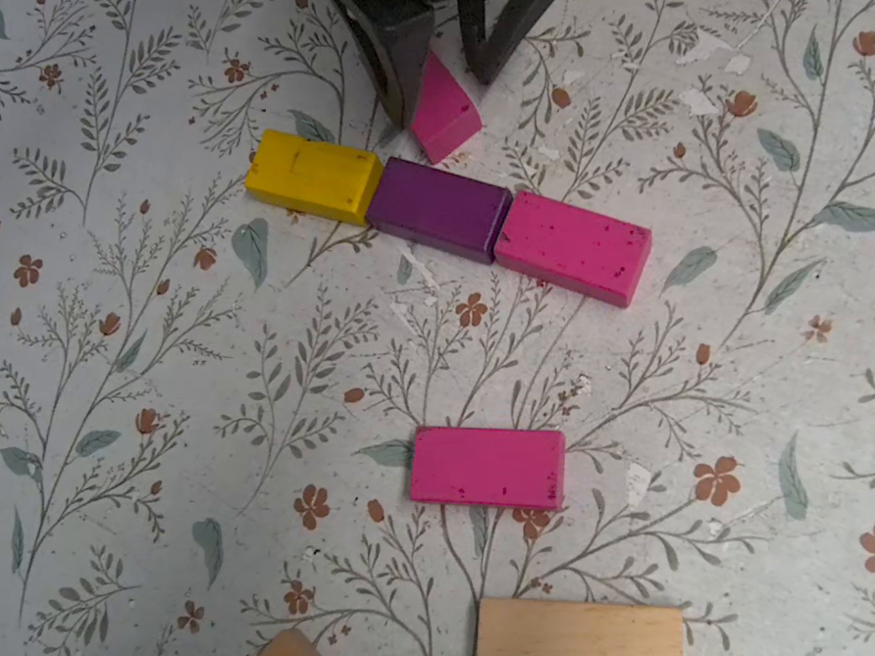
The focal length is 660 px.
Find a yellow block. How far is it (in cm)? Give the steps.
Pixel: (309, 178)
Endpoints: (305, 212), (321, 142)
Apparent size = sqrt((321 - 305)**2 + (212 - 142)**2) = 72 px
Actual size ~ 3.1 cm
Depth = focal length * actual size / apparent size = 660 * 3.1 / 72 = 28.4 cm
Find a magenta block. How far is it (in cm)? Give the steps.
Pixel: (492, 468)
Endpoints: (411, 465), (563, 470)
Apparent size = sqrt((563 - 411)**2 + (470 - 465)**2) = 152 px
Actual size ~ 6.1 cm
Depth = focal length * actual size / apparent size = 660 * 6.1 / 152 = 26.5 cm
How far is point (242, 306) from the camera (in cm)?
30.7
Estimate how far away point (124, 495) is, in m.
0.30
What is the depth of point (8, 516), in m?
0.31
